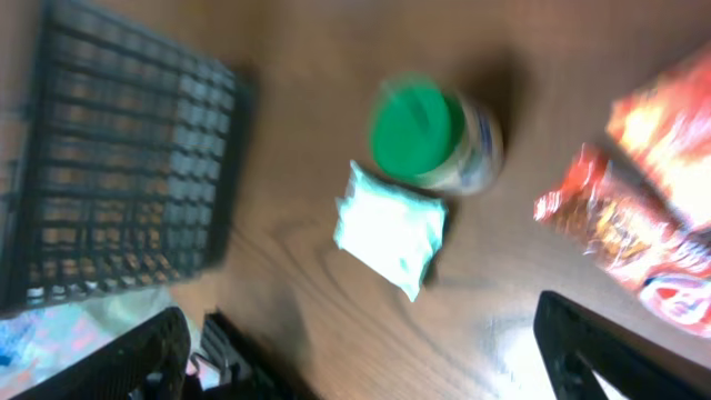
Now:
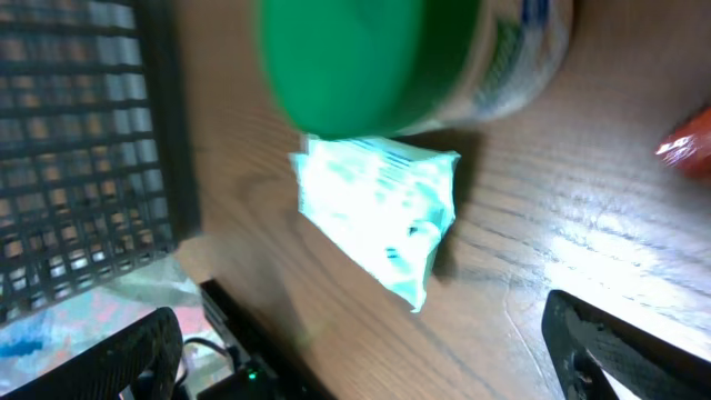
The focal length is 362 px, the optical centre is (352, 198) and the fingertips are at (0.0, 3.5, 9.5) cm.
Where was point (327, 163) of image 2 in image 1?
[365, 203]
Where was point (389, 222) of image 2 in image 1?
[404, 240]
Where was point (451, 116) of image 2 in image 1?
[450, 183]
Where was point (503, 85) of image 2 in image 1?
[472, 175]
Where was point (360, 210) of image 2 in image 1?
[385, 230]
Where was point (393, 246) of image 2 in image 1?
[404, 257]
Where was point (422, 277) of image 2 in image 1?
[417, 282]
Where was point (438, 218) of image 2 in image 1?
[432, 242]
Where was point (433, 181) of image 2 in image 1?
[432, 216]
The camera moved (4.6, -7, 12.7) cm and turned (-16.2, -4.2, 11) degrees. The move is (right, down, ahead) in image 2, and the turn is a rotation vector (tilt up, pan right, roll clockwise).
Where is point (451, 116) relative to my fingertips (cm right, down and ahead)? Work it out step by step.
Same point in image 1: (450, 183)
Lens distortion: small
Corrected for the turn = (450, 183) rotated by (16.2, 4.2, -11) degrees = (471, 52)
Parallax in y = 52 - 116 = -64 px
Pixels from centre = 52 - 198 = -146 px
Depth = (focal length * move down - pixels from centre * move ahead) / parallax = (362 * (-7) - (-146) * 12.7) / (-64) = (-2534 - (-1854.2)) / (-64) = -679.8 / (-64) = 10.6 cm
Right of the camera = (x - centre x) * depth / focal length = (451 - 352) * 10.6 / 362 = 2.9 cm
Down from the camera = (y - centre y) * depth / focal length = (116 - 198) * 10.6 / 362 = -2.4 cm
From the fingertips = (right, down, depth) - fingertips = (2.9, -2.4, 10.6) - (0.0, 3.5, 9.5) = (2.9, -5.9, 1.1) cm
Between the fingers? no
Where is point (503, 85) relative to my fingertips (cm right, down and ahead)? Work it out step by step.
Same point in image 1: (472, 175)
Lens distortion: small
Corrected for the turn = (472, 175) rotated by (16.2, 4.2, -11) degrees = (494, 37)
Parallax in y = 37 - 85 = -48 px
Pixels from centre = 37 - 198 = -161 px
Depth = (focal length * move down - pixels from centre * move ahead) / parallax = (362 * (-7) - (-161) * 12.7) / (-48) = (-2534 - (-2044.7)) / (-48) = -489.3 / (-48) = 10.2 cm
Right of the camera = (x - centre x) * depth / focal length = (503 - 352) * 10.2 / 362 = 4.3 cm
Down from the camera = (y - centre y) * depth / focal length = (85 - 198) * 10.2 / 362 = -3.2 cm
From the fingertips = (right, down, depth) - fingertips = (4.3, -3.2, 10.2) - (0.0, 3.5, 9.5) = (4.3, -6.7, 0.7) cm
Between the fingers? no
